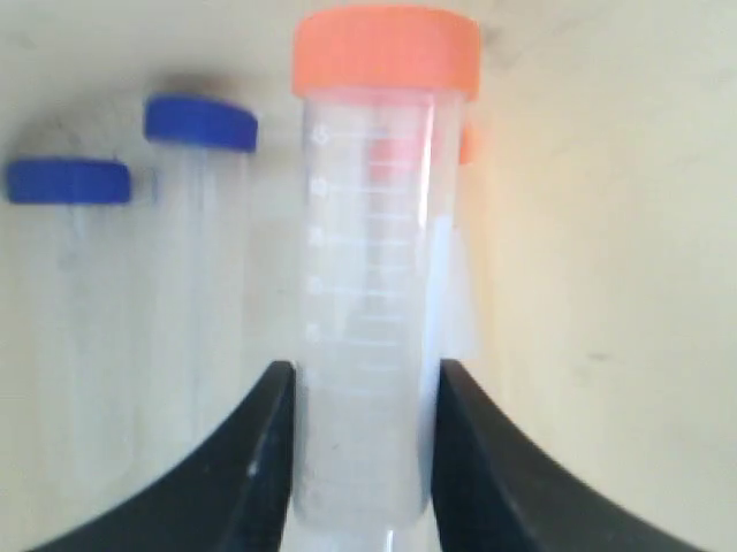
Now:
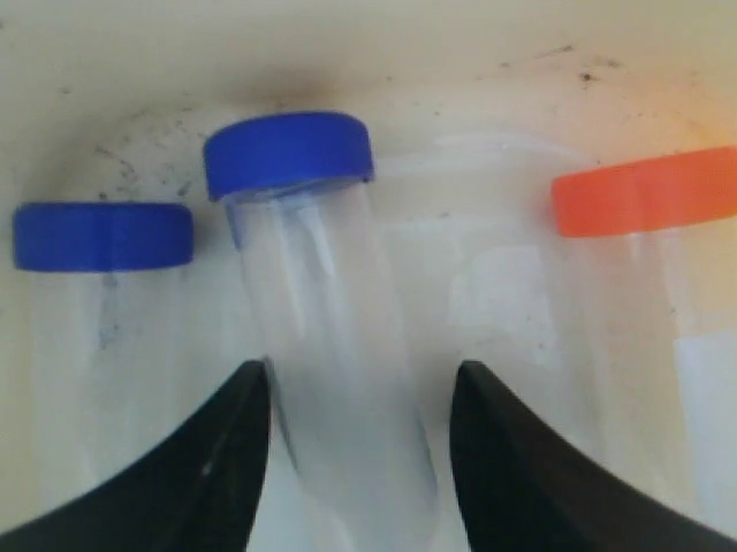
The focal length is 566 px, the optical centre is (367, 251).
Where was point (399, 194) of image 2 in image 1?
[269, 159]
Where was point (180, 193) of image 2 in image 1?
[116, 155]
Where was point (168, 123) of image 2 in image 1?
[109, 107]
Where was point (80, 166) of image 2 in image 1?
[46, 134]
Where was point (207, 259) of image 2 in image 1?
[136, 201]
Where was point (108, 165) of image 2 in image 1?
[65, 134]
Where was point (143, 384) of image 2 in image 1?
[90, 289]
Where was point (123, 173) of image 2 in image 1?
[76, 140]
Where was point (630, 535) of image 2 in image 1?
on the gripper
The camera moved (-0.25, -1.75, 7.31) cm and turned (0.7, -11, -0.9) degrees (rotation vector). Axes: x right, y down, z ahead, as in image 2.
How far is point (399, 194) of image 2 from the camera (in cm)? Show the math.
Match in image 1: (269, 159)
Lens distortion: small
Corrected for the turn = (269, 159) rotated by (-0.7, 11, 0.9) degrees = (380, 167)
Shift in y = 167 - 194 = -27 px
Pixels from centre = 167 - 251 = -84 px
Depth = (focal length × move down - pixels from centre × move ahead) / shift = (566 × (-1.75) - (-84) × 7.31) / (-27) = (-990.5 - (-614.04)) / (-27) = -376.46 / (-27) = 13.9 cm
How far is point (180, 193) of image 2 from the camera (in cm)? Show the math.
Match in image 1: (116, 155)
Lens distortion: small
Corrected for the turn = (116, 155) rotated by (-0.7, 11, 0.9) degrees = (239, 165)
Shift in x = 239 - 180 = 59 px
Pixels from centre = 239 - 367 = -128 px
Depth = (focal length × move right - pixels from centre × move ahead) / shift = (566 × (-0.25) - (-128) × 7.31) / 59 = (-141.5 - (-935.68)) / 59 = 794.18 / 59 = 13.5 cm
